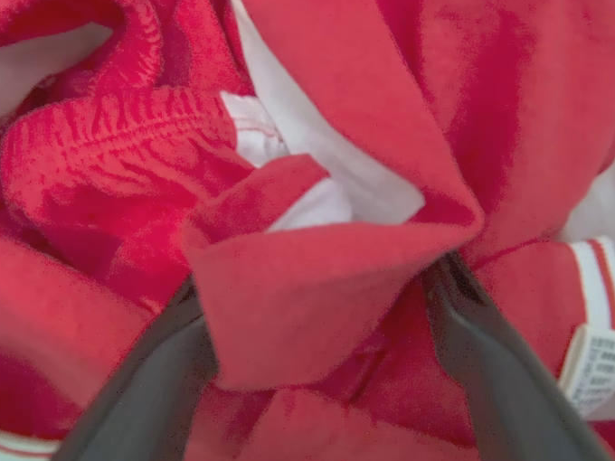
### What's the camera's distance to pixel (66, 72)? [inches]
4.2

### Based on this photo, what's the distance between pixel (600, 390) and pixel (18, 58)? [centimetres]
14.4

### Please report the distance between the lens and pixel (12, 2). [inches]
3.3

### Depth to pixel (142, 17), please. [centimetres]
9.8

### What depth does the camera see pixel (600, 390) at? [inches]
3.6

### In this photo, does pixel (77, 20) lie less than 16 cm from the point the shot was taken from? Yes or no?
Yes

